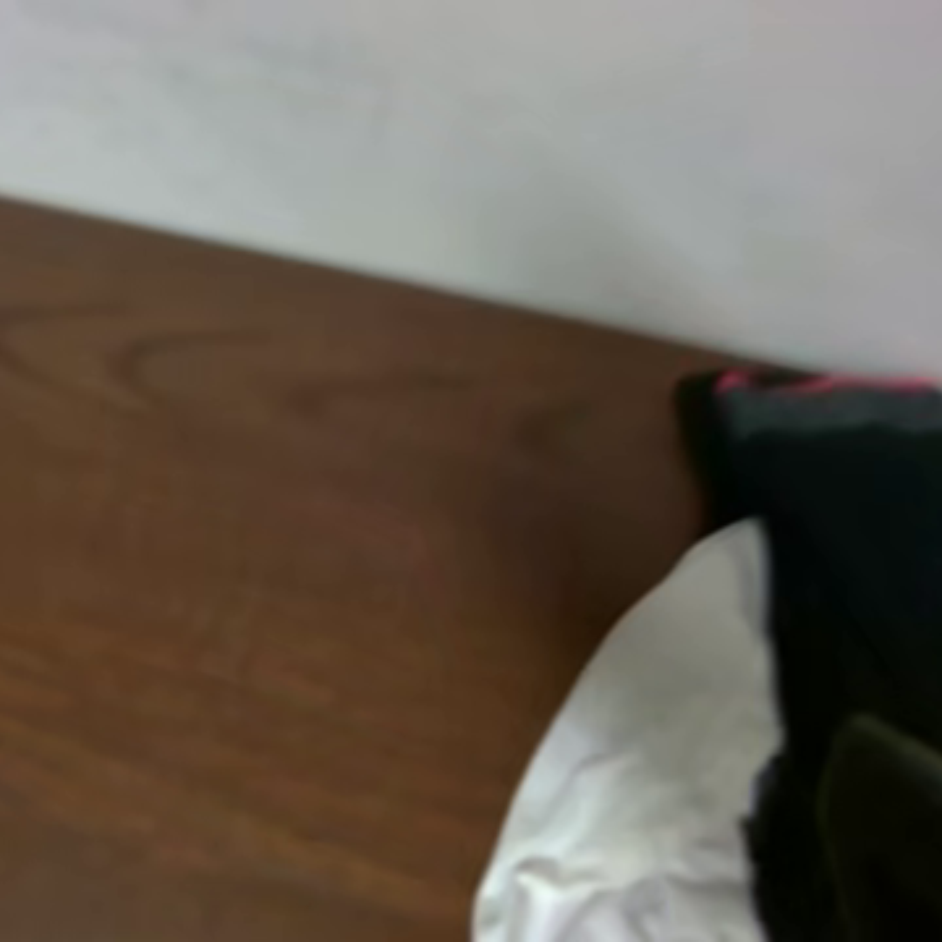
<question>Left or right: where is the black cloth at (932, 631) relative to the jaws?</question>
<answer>Right, I think.</answer>
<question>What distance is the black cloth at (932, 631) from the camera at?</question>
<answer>Roughly 38.4 centimeters from the viewpoint.</answer>
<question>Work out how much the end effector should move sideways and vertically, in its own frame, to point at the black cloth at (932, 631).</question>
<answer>Move 23.9 centimeters right and 15.7 centimeters down.</answer>
